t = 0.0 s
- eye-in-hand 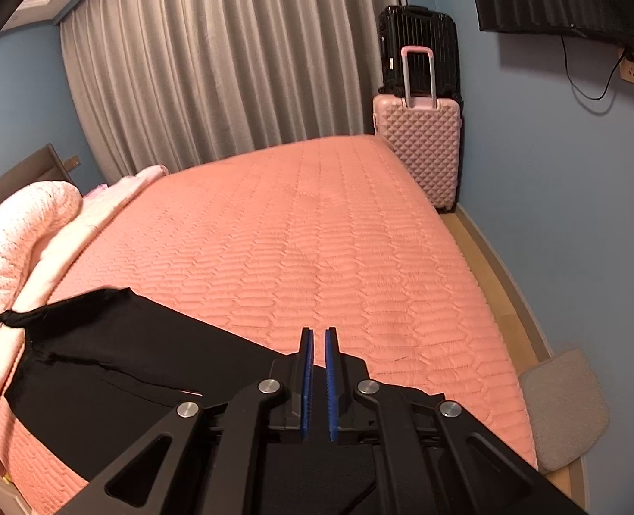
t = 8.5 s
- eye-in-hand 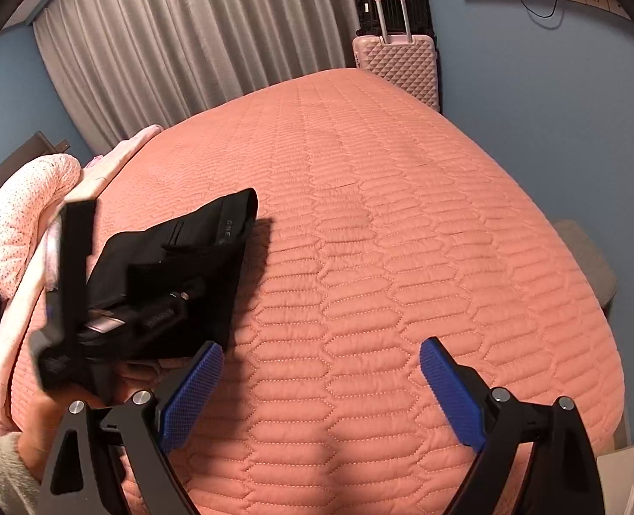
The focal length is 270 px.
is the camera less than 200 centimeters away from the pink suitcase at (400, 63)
yes
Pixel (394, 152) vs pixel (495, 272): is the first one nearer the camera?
no
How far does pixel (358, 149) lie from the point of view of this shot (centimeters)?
about 45.3 centimeters
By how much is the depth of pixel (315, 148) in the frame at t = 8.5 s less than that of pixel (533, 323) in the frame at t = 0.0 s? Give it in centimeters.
28.8 centimeters
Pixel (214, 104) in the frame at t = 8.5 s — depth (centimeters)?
about 154.7 centimeters
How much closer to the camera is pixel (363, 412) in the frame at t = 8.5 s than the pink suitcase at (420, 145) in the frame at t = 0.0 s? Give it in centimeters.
105.1 centimeters
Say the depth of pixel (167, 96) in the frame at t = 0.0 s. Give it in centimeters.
about 139.3 centimeters
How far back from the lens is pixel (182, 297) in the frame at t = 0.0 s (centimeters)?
about 46.4 centimeters
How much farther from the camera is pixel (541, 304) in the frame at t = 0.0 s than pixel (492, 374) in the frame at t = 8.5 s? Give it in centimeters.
57.0 centimeters
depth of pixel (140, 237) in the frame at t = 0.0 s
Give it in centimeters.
about 71.4 centimeters
